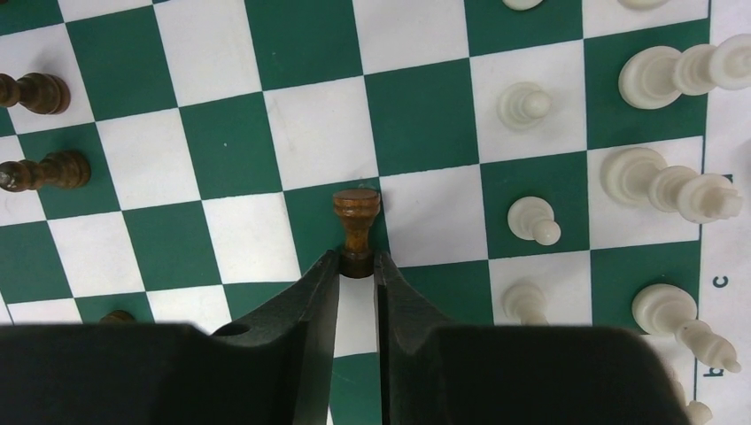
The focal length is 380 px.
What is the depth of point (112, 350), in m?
0.03
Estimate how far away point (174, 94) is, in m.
0.14
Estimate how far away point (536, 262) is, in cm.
14.4
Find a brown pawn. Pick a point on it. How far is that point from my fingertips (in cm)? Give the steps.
Where the fingertips would meet: pixel (356, 260), depth: about 14.9 cm
Brown pawn: pixel (357, 222), depth: about 13.6 cm
Ahead = object depth - fingertip depth = 13.6 - 14.9 = -1.3 cm
Right of the fingertips: about 0.1 cm
Down from the fingertips: about -1.5 cm
Total distance = sqrt(ahead^2 + right^2 + down^2) = sqrt((-1.3)^2 + 0.1^2 + (-1.5)^2) = 2.0 cm
